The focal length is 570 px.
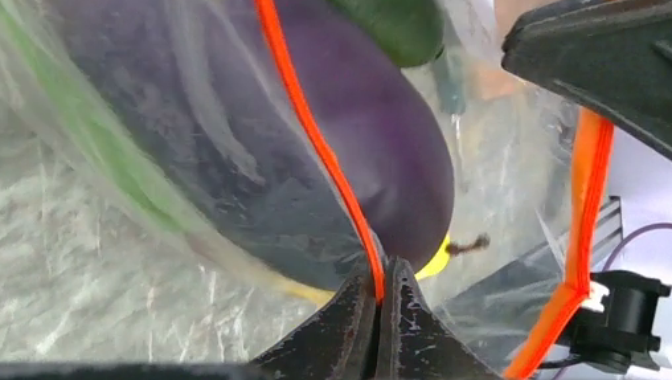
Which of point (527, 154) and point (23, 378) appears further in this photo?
point (527, 154)

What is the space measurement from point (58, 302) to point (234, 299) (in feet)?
0.317

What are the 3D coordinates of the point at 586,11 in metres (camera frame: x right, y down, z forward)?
(0.061, -0.043, 0.132)

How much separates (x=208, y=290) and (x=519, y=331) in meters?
0.344

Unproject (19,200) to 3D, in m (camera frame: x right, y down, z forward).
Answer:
(-0.141, 0.005, 0.277)

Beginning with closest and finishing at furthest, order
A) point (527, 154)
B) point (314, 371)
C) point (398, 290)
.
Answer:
point (314, 371) → point (398, 290) → point (527, 154)

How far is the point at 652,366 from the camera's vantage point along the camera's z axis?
454 mm

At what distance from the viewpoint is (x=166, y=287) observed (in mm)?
325

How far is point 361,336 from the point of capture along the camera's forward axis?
0.091 metres

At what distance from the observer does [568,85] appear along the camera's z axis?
0.471 ft

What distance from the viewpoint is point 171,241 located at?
32.2cm

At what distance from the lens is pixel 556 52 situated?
0.450 feet

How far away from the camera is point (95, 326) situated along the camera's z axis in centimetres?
30.1

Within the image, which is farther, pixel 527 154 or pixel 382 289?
pixel 527 154

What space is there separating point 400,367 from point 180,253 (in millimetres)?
268

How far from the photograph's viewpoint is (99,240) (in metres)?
0.301

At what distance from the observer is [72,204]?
29.2 centimetres

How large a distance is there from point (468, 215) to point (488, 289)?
8.1 centimetres

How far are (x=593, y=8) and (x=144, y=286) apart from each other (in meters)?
0.265

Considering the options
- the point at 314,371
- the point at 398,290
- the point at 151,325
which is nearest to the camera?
the point at 314,371

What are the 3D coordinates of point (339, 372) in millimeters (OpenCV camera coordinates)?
(1, 24, 75)

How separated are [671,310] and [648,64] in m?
0.399
